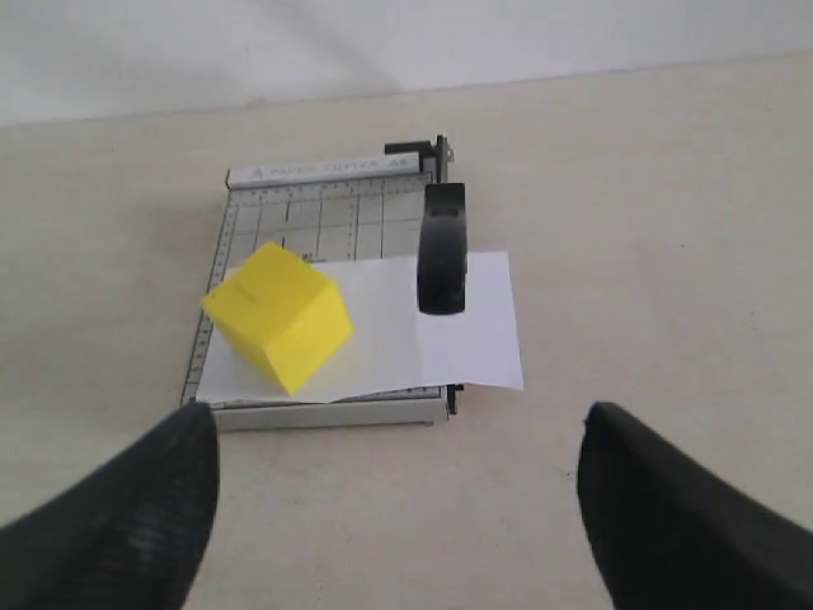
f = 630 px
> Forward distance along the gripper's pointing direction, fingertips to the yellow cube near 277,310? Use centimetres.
24 cm
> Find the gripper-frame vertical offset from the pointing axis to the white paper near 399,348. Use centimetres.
11 cm down
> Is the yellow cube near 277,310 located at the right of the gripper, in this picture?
no
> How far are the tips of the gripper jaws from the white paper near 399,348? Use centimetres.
29 cm
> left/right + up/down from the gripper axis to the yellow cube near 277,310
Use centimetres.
7 cm to the left, 7 cm down
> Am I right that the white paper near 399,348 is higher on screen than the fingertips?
yes
